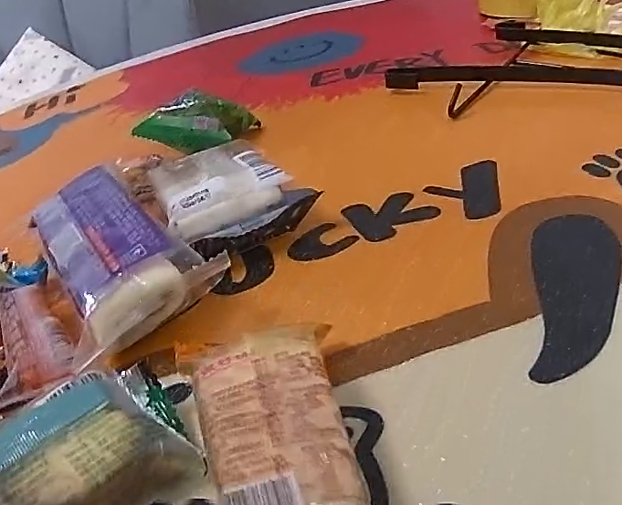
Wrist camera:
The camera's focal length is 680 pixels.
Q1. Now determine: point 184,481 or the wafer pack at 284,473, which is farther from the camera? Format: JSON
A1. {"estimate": "point 184,481"}

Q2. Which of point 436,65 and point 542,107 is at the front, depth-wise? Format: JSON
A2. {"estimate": "point 542,107"}

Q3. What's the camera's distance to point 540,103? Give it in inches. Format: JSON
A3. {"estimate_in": 14.3}

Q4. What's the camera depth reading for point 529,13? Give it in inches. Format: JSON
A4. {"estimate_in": 19.3}

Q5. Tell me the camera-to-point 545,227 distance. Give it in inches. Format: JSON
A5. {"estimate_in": 10.5}

